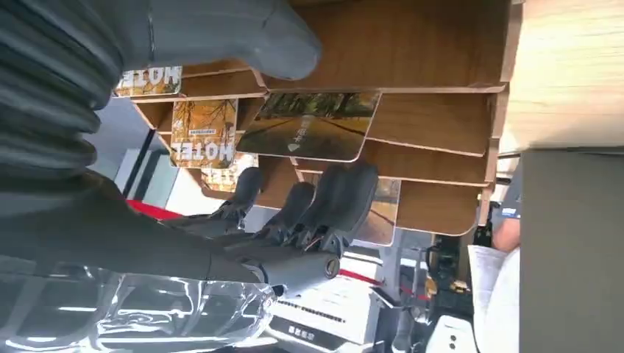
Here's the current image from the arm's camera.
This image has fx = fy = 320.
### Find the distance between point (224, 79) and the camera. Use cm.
approximately 16.3 cm

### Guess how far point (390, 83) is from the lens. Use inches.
approximately 4.8 in

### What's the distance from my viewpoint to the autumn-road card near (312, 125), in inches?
approximately 4.9 in

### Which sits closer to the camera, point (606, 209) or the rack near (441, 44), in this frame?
the rack near (441, 44)

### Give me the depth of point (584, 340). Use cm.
approximately 20.5 cm

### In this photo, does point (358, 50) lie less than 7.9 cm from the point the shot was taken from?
no

